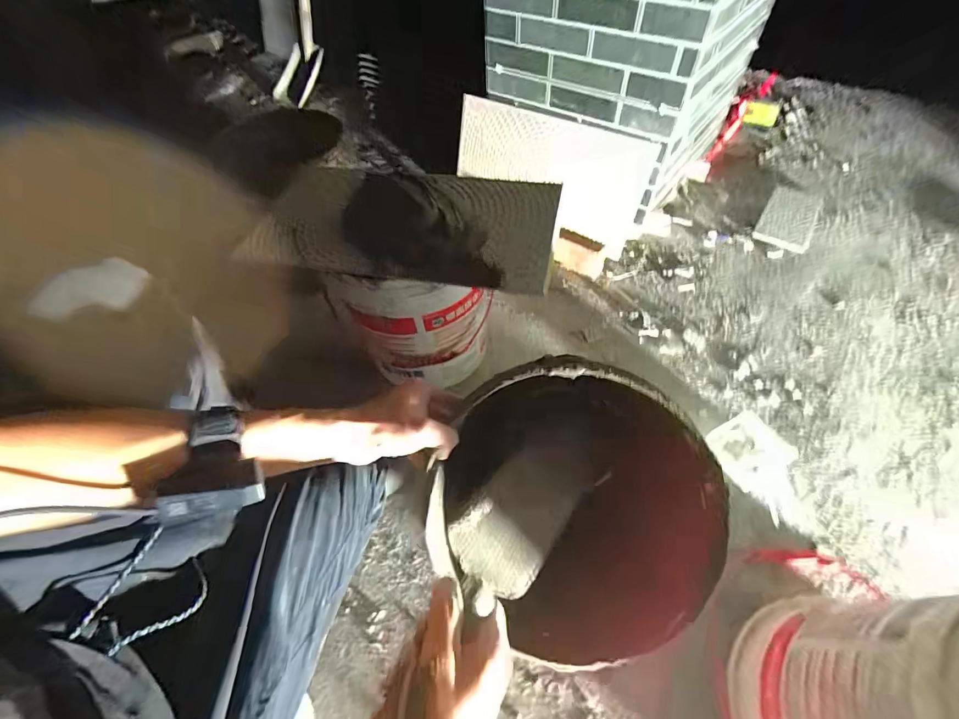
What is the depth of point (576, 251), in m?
1.065
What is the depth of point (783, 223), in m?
1.179
